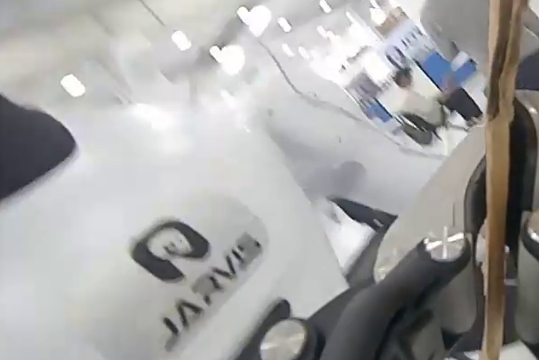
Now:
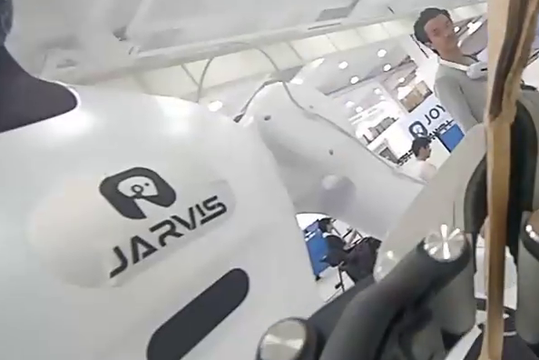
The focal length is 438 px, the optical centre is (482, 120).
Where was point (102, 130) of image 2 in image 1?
[110, 174]
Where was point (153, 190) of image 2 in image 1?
[187, 245]
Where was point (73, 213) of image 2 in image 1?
[113, 289]
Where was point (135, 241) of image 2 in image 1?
[181, 306]
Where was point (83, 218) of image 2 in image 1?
[125, 292]
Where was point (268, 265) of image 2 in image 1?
[306, 287]
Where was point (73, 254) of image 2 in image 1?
[121, 335]
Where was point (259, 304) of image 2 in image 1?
hidden
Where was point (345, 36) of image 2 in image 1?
out of view
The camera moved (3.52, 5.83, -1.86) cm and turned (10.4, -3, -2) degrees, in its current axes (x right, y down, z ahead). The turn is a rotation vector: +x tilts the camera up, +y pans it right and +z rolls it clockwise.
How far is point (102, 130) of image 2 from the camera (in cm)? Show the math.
Match in image 1: (110, 174)
Lens distortion: too large to triangulate
Depth by eye ≈ 23.6 cm
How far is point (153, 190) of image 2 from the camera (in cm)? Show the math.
Match in image 1: (187, 245)
Lens distortion: too large to triangulate
Depth by eye ≈ 22.5 cm
